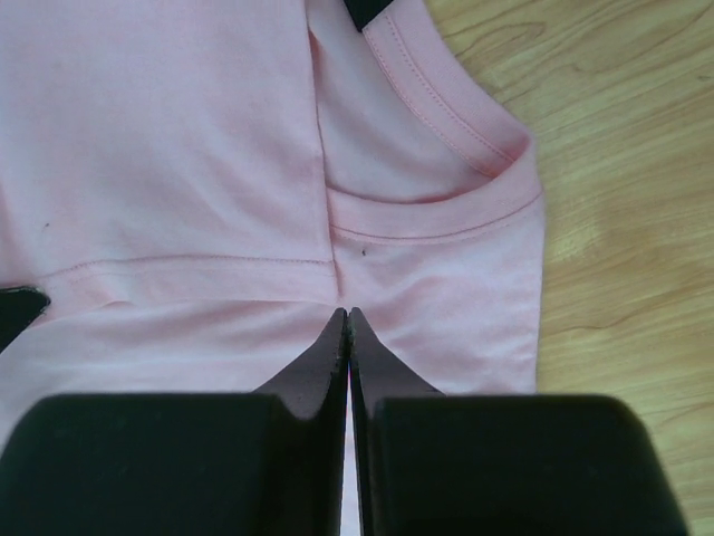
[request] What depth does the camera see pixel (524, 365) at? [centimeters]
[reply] ~20.5 centimeters
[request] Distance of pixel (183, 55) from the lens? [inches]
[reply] ~6.4 inches
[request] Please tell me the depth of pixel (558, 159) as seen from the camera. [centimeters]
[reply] ~16.6 centimeters
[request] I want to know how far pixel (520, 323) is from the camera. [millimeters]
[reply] ~193 millimeters
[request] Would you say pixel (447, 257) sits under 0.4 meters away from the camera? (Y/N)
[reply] Y
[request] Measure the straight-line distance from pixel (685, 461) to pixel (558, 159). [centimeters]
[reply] ~17.8 centimeters
